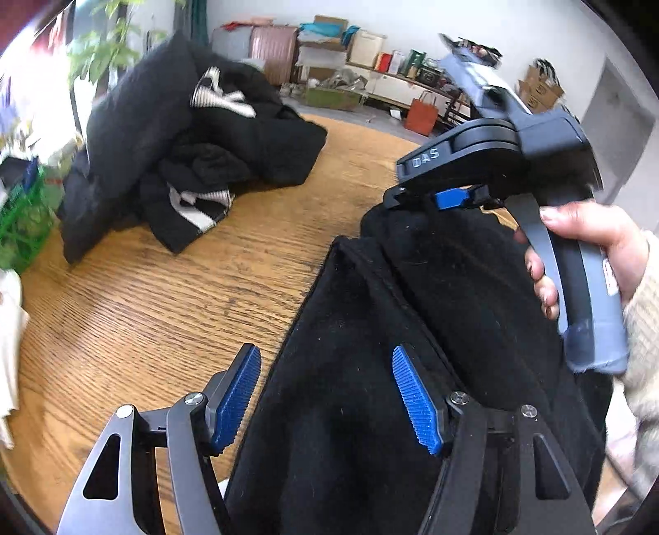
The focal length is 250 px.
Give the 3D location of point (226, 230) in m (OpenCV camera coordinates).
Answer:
(-0.093, -0.049, 0.220)

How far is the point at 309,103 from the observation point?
1646 mm

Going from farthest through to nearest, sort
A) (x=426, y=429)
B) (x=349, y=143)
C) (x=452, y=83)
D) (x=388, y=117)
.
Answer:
(x=388, y=117)
(x=452, y=83)
(x=349, y=143)
(x=426, y=429)

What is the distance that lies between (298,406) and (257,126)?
278mm

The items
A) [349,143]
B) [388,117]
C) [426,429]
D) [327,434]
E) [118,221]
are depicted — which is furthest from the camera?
[388,117]

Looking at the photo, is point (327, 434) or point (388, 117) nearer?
point (327, 434)

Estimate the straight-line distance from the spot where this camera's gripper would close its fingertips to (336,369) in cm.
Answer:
3.6

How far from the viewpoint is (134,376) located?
0.14 m

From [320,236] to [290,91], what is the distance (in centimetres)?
228.6

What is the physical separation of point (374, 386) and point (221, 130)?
27.2 centimetres

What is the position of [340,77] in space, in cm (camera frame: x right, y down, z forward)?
(11.9, -162.2, 151.9)

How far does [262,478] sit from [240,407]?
6.9cm

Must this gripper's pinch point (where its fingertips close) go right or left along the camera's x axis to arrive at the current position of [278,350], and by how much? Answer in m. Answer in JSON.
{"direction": "left", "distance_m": 0.032}

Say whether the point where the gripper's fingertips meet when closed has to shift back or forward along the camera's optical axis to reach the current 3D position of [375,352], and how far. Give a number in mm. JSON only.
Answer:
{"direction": "forward", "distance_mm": 39}

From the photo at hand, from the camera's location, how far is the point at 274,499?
104 mm

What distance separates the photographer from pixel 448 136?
0.09 meters

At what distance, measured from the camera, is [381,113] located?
1842 millimetres

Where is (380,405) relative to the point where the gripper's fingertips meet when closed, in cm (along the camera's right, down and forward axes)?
(3.6, 4.4, 1.7)

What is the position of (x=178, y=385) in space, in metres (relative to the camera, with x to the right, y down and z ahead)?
(-0.100, 0.070, 0.142)

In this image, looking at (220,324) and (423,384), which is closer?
(423,384)

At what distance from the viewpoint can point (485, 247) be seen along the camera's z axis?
0.805ft

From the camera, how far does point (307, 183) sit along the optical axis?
281 millimetres

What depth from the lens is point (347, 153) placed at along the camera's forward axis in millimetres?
345

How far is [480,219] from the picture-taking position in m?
0.27

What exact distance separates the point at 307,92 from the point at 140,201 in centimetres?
197.0

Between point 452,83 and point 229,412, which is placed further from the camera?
point 452,83

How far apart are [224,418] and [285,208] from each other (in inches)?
8.62
